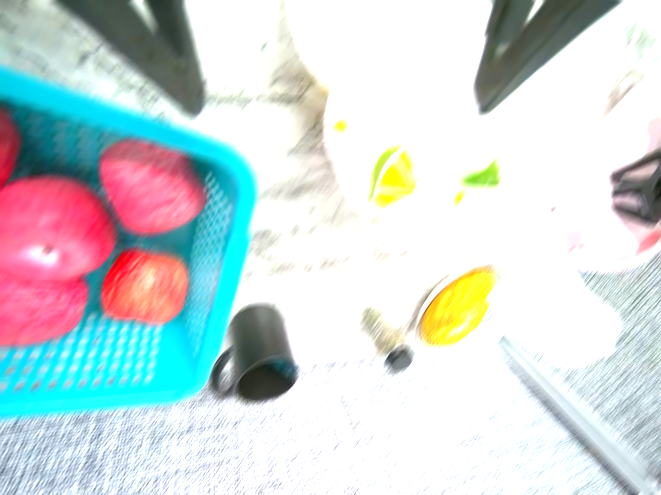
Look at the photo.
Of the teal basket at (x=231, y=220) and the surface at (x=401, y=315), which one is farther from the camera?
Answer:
The surface at (x=401, y=315)
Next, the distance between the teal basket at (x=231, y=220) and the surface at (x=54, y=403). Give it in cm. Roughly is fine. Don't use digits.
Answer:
Twenty-two centimetres
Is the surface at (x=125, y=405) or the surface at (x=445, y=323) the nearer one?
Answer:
The surface at (x=125, y=405)
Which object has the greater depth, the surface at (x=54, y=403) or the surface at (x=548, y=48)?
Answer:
The surface at (x=54, y=403)
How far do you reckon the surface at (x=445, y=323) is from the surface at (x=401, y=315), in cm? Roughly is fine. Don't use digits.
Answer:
Nine centimetres
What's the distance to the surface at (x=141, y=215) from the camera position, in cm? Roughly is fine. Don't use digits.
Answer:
Twenty-three centimetres
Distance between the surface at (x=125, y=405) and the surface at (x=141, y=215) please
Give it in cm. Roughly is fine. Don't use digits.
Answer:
Nineteen centimetres
